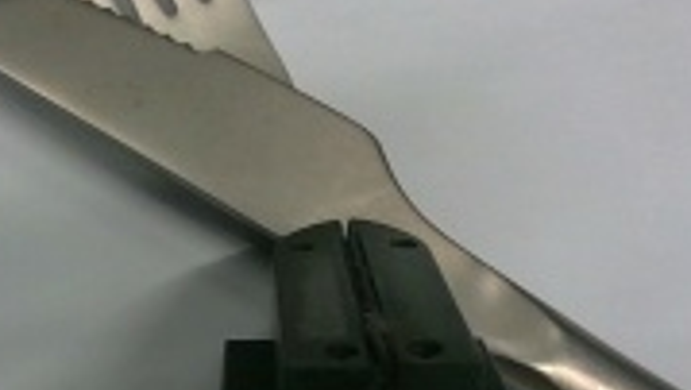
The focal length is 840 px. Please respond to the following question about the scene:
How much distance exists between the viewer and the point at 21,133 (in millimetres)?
109

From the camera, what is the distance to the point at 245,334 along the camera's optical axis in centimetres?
9.8

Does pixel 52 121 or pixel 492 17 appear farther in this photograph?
pixel 492 17

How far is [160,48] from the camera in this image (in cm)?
10.5

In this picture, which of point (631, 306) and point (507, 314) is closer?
point (507, 314)

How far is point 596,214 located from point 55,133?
79 millimetres

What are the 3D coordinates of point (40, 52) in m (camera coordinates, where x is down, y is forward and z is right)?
(-0.018, 0.102, -0.038)

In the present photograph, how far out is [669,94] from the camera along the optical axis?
5.58 inches

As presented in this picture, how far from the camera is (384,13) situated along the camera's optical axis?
5.42 inches

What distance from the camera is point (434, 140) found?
0.425 ft

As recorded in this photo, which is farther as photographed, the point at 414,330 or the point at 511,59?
the point at 511,59

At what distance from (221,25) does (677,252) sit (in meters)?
0.076

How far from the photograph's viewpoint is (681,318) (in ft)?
0.410

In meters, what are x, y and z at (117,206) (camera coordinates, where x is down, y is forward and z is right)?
(0.001, 0.101, -0.028)

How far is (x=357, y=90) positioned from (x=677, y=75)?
5.4 cm

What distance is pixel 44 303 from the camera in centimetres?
10.7

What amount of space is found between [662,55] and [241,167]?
80mm
